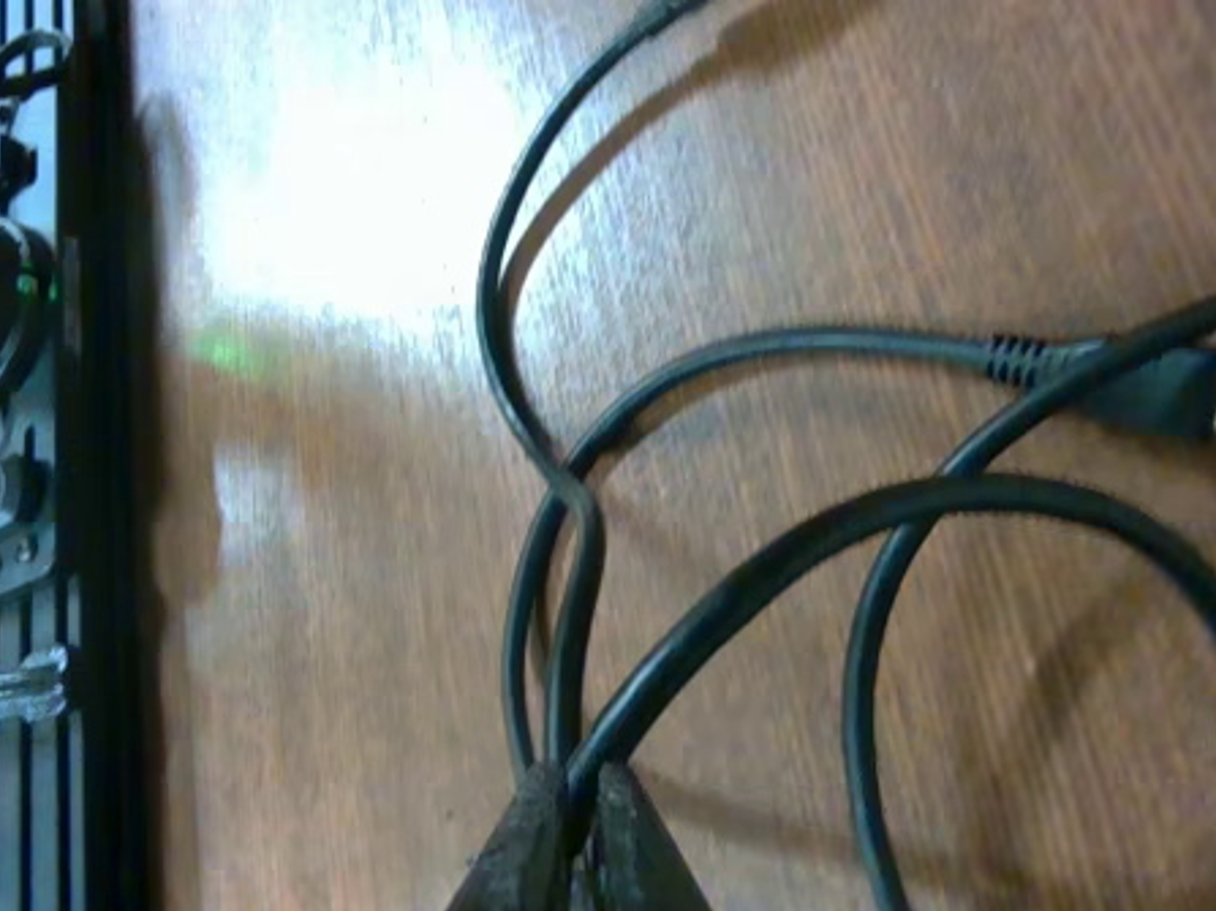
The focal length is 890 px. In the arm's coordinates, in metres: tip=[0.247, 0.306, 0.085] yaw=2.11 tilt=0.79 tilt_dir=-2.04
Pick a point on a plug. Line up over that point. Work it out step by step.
Plug: at (1184, 395)
Going straight down, the gripper lands at: (814, 752)
Offset right in the image ≈ 0.068 m
Offset up in the image ≈ 0.059 m
Image right, in the arm's axes = (cos(yaw), sin(yaw)) = (cos(2.11), sin(2.11)) = (-0.513, 0.858)
Image up, in the arm's axes = (-sin(yaw), cos(yaw)) = (-0.858, -0.513)
Move = offset right * image right + offset up * image up = 0.068 * (-0.513, 0.858) + 0.059 * (-0.858, -0.513) = (-0.086, 0.028) m
Target = tip + move = (0.247, 0.306) + (-0.086, 0.028) = (0.161, 0.334) m
Length of the move = sqrt((-0.086)^2 + 0.028^2) = 0.090 m
Lined up to begin with (within 0.02 m)? 0.090 >= 0.02, so no
